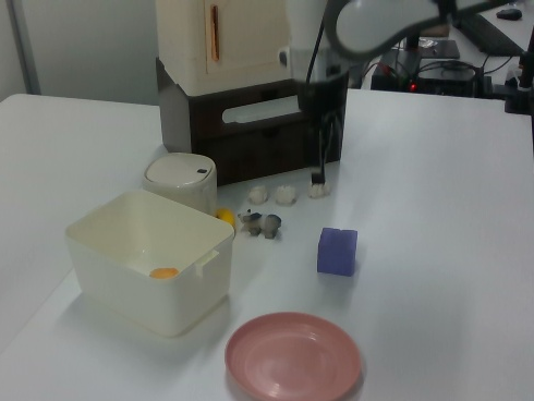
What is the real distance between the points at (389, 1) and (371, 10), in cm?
2.4
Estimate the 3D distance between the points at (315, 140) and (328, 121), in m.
0.057
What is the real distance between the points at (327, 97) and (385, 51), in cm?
15.6
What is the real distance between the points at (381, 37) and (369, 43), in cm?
1.6
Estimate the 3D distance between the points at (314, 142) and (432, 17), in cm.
25.7
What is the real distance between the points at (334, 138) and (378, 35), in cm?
30.1
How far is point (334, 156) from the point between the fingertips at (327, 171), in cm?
4.4
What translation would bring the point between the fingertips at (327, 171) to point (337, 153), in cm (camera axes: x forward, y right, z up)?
2.2, 2.1, 3.5
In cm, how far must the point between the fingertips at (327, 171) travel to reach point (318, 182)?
5.7
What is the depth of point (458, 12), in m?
0.809
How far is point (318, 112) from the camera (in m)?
1.026
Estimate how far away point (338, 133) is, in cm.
110.9
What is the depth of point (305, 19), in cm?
94.6
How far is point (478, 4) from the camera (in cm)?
79.9
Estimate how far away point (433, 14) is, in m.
0.816
